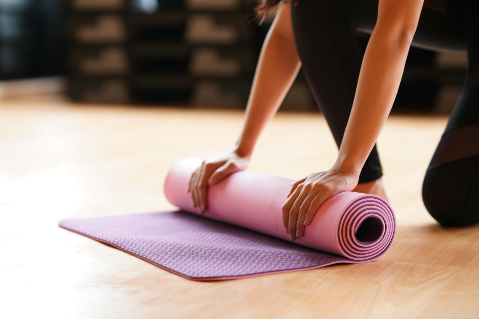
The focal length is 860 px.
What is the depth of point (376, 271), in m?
1.546
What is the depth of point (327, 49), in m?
1.869
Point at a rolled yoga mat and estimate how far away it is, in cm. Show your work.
Location: (236, 243)
Opposite edges: (59, 224), (394, 229)
Size in the image = √((394 − 59)² + (229 − 224)²) = 335 px
Physical size ≈ 65.0 cm
Depth = focal length × physical size ÷ size in the image = 860 × 65.0 ÷ 335 = 166.9 cm
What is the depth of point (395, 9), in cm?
161.8
